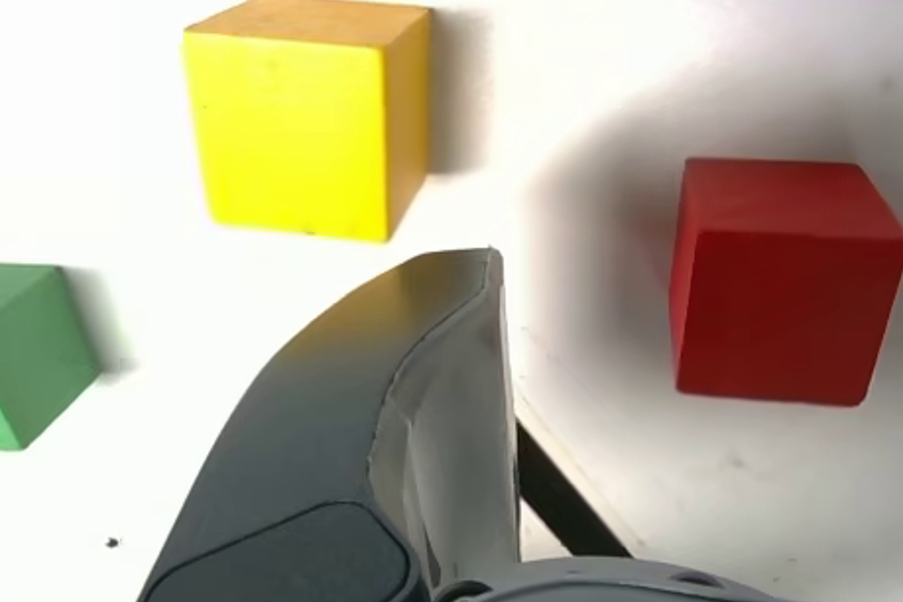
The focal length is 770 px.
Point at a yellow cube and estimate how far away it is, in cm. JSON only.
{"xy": [307, 85], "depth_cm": 14.6}
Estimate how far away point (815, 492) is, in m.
0.230
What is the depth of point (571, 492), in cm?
24.6
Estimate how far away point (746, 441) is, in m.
0.224
